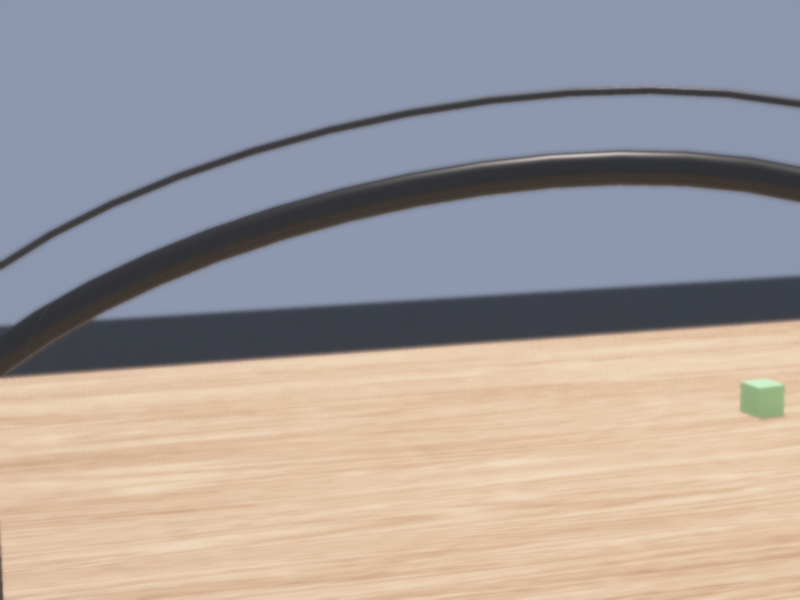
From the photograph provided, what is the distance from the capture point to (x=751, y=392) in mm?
1032

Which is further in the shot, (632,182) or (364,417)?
(364,417)

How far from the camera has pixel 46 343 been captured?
64.3 cm

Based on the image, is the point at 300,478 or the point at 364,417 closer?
the point at 300,478

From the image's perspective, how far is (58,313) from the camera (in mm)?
640

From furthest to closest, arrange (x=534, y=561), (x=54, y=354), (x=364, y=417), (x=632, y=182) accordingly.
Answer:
(x=54, y=354) > (x=364, y=417) > (x=534, y=561) > (x=632, y=182)

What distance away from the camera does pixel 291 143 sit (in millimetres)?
684

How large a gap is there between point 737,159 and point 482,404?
45.0 centimetres

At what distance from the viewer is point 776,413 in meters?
1.033

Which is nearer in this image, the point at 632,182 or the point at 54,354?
the point at 632,182

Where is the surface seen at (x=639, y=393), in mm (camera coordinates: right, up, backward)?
(142, -55, -1090)

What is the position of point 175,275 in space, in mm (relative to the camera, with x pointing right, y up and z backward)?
(-79, 9, -643)

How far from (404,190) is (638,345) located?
24.23 inches

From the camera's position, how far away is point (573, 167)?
2.082ft

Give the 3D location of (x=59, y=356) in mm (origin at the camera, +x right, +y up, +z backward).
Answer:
(-860, -143, -4642)

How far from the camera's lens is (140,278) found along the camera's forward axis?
64.1 centimetres

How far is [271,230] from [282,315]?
4562 millimetres

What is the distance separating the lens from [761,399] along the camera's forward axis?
40.44 inches

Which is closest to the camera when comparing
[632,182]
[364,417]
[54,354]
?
[632,182]

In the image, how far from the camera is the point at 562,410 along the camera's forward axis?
104.8 cm

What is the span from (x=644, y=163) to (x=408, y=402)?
0.455 meters

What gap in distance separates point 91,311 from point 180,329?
4.377 metres

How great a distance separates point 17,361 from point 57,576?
0.495 ft
